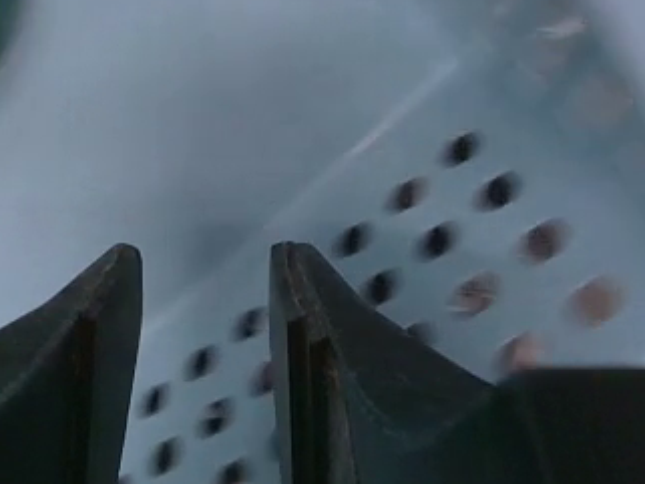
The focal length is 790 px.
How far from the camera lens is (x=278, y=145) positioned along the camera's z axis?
18.5cm

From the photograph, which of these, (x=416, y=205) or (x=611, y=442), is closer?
(x=611, y=442)

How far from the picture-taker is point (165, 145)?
0.189 m

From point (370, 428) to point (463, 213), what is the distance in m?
0.113

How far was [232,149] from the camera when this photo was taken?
18.7 centimetres

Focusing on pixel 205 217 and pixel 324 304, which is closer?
pixel 324 304

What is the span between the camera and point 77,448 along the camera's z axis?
10.4cm

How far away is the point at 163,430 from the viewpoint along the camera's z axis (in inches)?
7.46

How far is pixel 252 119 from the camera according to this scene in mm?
185

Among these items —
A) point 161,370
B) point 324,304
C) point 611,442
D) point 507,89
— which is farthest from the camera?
point 161,370

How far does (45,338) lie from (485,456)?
6.5 centimetres

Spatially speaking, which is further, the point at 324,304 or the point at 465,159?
the point at 465,159

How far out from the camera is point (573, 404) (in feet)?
0.117

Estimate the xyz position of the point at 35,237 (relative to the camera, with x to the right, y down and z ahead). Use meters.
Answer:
(-0.074, -0.001, 0.197)

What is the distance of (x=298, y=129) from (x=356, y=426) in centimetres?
12.8

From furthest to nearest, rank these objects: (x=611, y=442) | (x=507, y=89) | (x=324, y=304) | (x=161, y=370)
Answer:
(x=161, y=370) → (x=507, y=89) → (x=324, y=304) → (x=611, y=442)

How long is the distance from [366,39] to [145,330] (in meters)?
0.089

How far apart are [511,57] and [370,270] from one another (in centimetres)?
5.6

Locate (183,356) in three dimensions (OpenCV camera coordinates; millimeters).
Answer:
(-34, 28, 194)

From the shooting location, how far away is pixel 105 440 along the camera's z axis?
0.408 feet

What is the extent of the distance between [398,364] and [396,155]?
0.099 m

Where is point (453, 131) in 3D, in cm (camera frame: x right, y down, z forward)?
(2.9, -2.5, 17.6)

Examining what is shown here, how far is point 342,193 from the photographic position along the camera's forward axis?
18.4 centimetres
